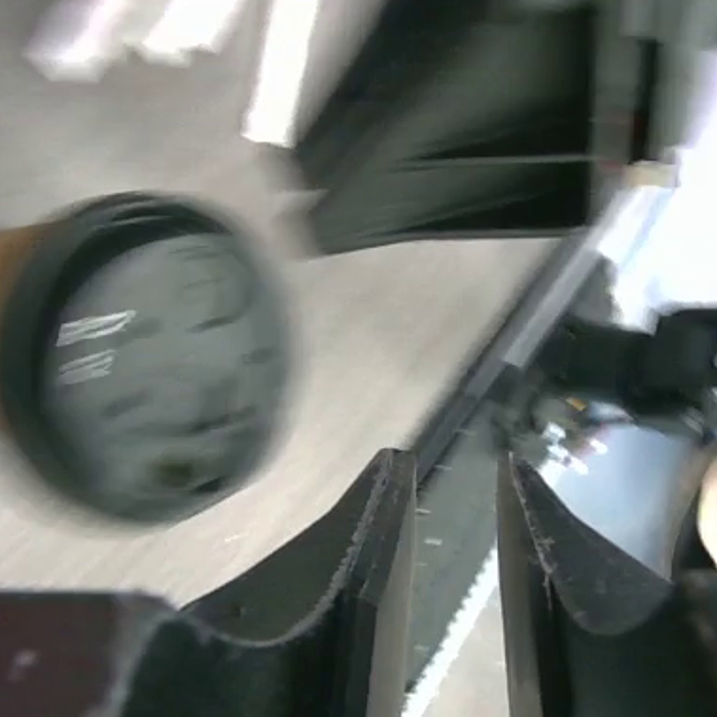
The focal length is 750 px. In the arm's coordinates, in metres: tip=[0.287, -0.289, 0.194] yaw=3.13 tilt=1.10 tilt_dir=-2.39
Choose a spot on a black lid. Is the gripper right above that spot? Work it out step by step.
Black lid: pixel (140, 341)
Spot straight below the gripper: (207, 407)
Offset right in the image ≈ -0.017 m
Offset up in the image ≈ 0.020 m
Image right, in the arm's axes = (cos(yaw), sin(yaw)) = (cos(3.13), sin(3.13)) = (-1.000, 0.012)
Image up, in the arm's axes = (-sin(yaw), cos(yaw)) = (-0.012, -1.000)
Move = offset right × image right + offset up × image up = -0.017 × (-1.000, 0.012) + 0.020 × (-0.012, -1.000) = (0.017, -0.020) m
New position = tip + move = (0.287, -0.289) + (0.017, -0.020) = (0.304, -0.309) m
Length of the move = √(0.017² + (-0.020)²) = 0.026 m
Lined up (within 0.02 m)? 0.026 ≥ 0.02, so no
